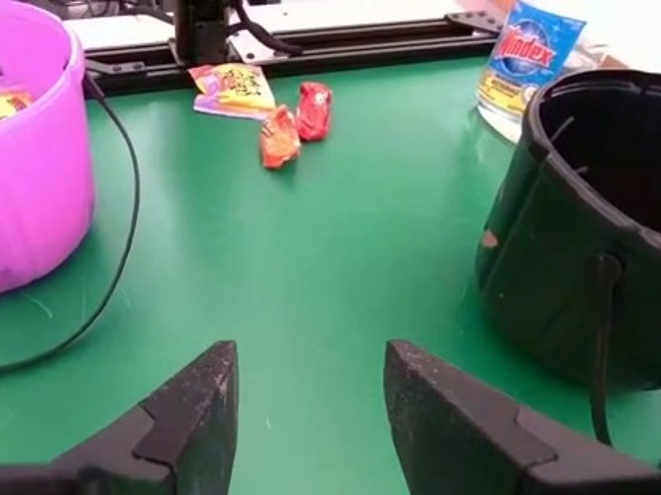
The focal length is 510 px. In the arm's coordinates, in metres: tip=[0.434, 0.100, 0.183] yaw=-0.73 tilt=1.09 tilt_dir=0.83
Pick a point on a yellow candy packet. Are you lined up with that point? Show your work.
Yellow candy packet: at (237, 95)
Spot straight below the gripper: below the picture
Error right in the picture ≈ -0.032 m
Error up in the picture ≈ 0.409 m
Picture right, in the arm's axes = (cos(yaw), sin(yaw)) = (cos(-0.73), sin(-0.73)) = (0.745, -0.667)
Picture up, in the arm's axes = (-sin(yaw), cos(yaw)) = (0.667, 0.745)
Move = error right · picture right + error up · picture up = -0.032 · (0.745, -0.667) + 0.409 · (0.667, 0.745) = (0.249, 0.326) m
Goal = tip + move = (0.434, 0.100) + (0.249, 0.326) = (0.683, 0.426) m
Distance to move = √(0.249² + 0.326²) = 0.410 m
Lined up (within 0.02 m)? 0.410 ≥ 0.02, so no
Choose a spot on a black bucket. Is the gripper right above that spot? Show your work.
Black bucket: at (622, 254)
Spot straight below the gripper: below the picture
Error right in the picture ≈ 0.155 m
Error up in the picture ≈ 0.104 m
Picture right, in the arm's axes = (cos(yaw), sin(yaw)) = (cos(-0.73), sin(-0.73)) = (0.745, -0.667)
Picture up, in the arm's axes = (-sin(yaw), cos(yaw)) = (0.667, 0.745)
Move = error right · picture right + error up · picture up = 0.155 · (0.745, -0.667) + 0.104 · (0.667, 0.745) = (0.185, -0.026) m
Goal = tip + move = (0.434, 0.100) + (0.185, -0.026) = (0.619, 0.074) m
Distance to move = √(0.185² + (-0.026)²) = 0.187 m
Lined up (within 0.02 m)? 0.187 ≥ 0.02, so no
